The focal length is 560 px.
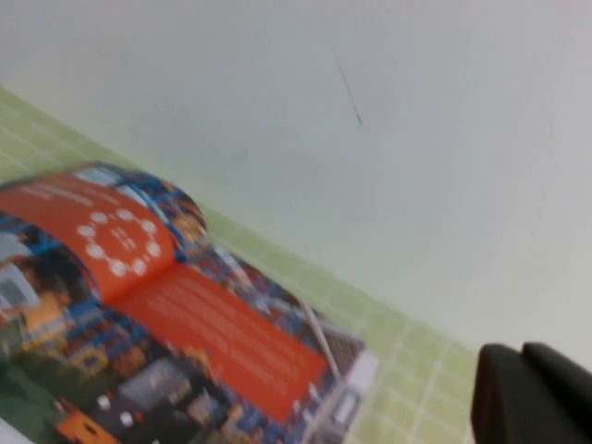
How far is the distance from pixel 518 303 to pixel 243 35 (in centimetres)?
41.4

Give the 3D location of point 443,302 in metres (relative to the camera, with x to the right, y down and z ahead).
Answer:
(0.175, 0.080, 0.663)

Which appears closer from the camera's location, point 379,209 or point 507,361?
point 507,361

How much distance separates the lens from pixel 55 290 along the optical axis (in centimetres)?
44.6

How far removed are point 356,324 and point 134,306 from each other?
0.266 m

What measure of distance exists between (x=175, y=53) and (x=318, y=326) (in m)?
0.336

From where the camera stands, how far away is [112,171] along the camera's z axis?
0.609 m

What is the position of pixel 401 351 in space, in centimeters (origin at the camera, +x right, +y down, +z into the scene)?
(12.1, 13.2, 63.8)

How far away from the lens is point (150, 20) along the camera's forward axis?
0.614 meters

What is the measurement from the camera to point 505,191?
21.84 inches

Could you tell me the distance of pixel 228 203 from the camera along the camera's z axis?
0.692 meters

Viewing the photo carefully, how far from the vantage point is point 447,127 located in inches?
21.28

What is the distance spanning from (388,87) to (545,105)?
0.140m

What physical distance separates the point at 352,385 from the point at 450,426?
117 millimetres

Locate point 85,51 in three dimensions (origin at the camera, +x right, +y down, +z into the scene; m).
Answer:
(-0.245, -0.215, 0.661)

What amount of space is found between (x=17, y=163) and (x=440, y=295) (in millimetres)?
497

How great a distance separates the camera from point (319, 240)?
670 millimetres

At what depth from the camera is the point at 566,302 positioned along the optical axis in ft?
1.972

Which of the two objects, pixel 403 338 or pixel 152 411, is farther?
pixel 403 338

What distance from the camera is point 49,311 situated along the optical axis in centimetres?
43.6

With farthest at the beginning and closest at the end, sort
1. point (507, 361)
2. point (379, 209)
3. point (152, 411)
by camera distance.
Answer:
point (379, 209), point (152, 411), point (507, 361)

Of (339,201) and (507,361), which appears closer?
(507,361)

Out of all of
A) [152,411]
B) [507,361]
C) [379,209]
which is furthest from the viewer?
[379,209]
